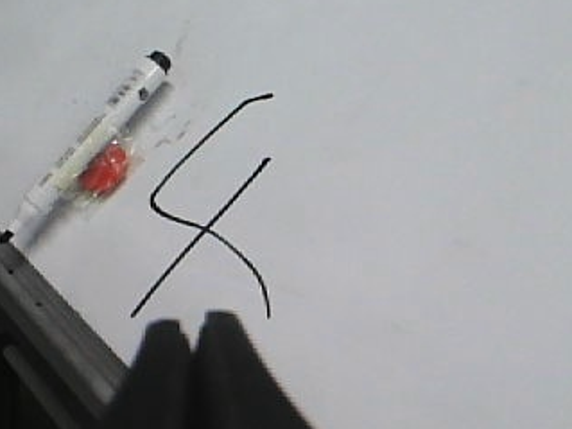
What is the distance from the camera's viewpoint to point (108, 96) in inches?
19.33

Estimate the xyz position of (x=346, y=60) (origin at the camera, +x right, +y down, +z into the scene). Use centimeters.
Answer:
(3.0, -7.6, 43.3)

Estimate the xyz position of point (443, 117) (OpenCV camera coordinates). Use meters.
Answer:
(0.069, -0.043, 0.395)

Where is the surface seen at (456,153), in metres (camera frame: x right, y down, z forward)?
(0.072, -0.026, 0.384)

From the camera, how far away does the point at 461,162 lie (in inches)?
15.01

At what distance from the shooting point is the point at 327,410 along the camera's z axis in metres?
0.352

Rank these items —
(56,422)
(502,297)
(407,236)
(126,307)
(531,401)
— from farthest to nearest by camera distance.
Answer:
(56,422), (126,307), (407,236), (502,297), (531,401)

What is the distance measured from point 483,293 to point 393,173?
6.9 cm

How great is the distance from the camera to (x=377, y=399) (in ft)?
1.137

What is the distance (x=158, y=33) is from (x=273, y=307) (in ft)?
0.651

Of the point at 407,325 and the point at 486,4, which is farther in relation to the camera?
the point at 486,4

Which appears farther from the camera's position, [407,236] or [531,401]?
[407,236]

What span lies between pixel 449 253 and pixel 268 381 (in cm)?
27.5

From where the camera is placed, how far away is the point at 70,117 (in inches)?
19.51

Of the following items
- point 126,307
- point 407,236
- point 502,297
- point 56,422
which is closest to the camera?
point 502,297

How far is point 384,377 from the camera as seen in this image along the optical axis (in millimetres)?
350

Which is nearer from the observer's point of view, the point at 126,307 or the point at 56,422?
the point at 126,307

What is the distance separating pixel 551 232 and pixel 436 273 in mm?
46

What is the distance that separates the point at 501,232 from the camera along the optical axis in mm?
360

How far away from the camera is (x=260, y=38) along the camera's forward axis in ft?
1.521

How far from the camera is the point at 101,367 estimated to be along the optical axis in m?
0.399

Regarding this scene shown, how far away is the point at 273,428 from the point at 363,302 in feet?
0.933

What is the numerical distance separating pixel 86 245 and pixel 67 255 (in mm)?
12
